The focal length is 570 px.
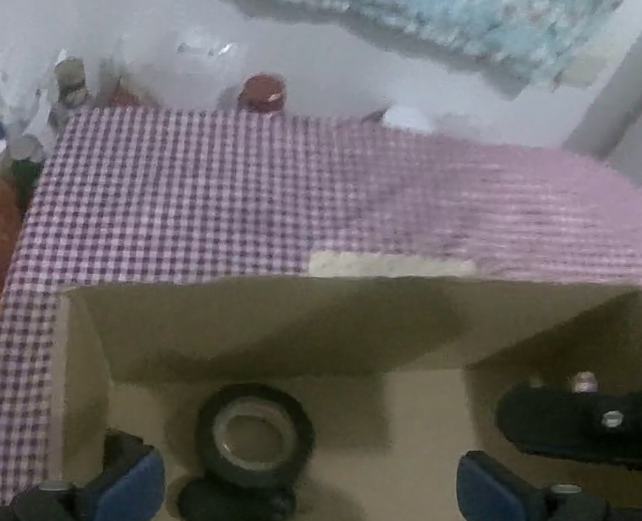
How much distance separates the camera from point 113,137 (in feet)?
1.347

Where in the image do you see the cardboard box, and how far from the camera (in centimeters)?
(562, 340), 33.3 centimeters

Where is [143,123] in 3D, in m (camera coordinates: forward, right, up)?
(0.422, -0.136, 0.108)

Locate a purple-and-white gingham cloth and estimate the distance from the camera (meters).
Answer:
(233,187), 0.402 meters

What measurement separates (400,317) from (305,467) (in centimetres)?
9.8

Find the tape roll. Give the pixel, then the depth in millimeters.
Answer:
[253,432], 304 millimeters

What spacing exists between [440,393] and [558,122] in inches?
33.56

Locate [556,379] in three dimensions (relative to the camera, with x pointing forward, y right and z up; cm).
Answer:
(35.0, 15.6, -7.5)

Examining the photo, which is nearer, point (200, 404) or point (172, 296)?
point (172, 296)

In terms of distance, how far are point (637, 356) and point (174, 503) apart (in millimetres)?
267

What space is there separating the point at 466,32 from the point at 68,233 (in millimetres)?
703

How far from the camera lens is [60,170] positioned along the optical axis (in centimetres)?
38.6

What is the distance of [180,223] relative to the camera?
37.8 centimetres

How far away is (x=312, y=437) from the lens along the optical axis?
0.305 metres

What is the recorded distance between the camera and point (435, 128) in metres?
1.025

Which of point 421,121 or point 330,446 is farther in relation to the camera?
point 421,121

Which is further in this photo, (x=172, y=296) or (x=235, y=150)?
(x=235, y=150)

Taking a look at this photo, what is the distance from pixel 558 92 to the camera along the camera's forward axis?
96.0 cm

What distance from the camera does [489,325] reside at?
0.305m

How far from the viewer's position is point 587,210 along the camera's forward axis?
450 millimetres
